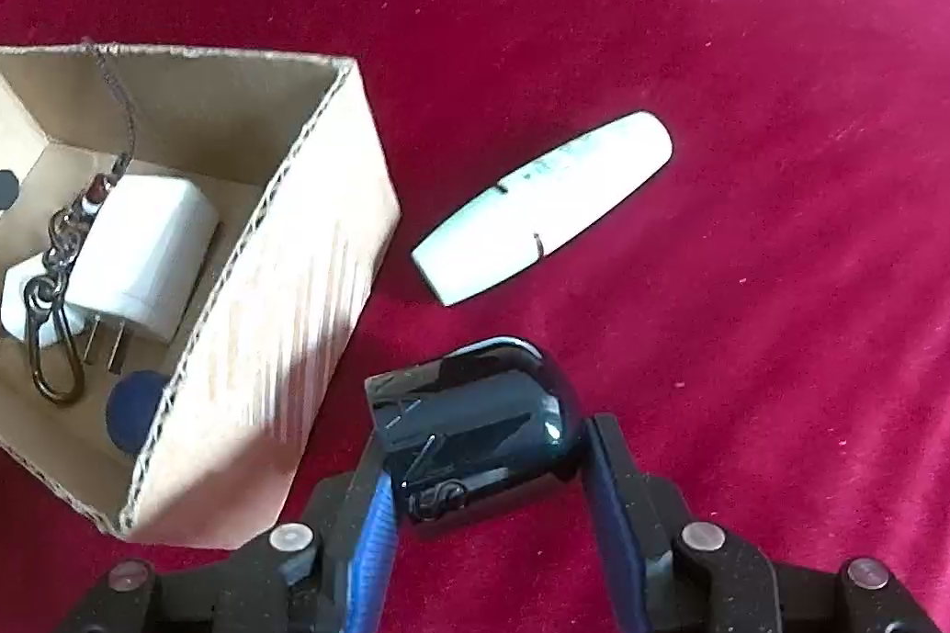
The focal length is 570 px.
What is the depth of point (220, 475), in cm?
10.7
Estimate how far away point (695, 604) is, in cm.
6.7
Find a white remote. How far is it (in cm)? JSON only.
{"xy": [546, 221], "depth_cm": 16.4}
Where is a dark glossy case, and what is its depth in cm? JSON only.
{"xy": [472, 428], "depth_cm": 10.3}
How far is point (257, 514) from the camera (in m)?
0.128
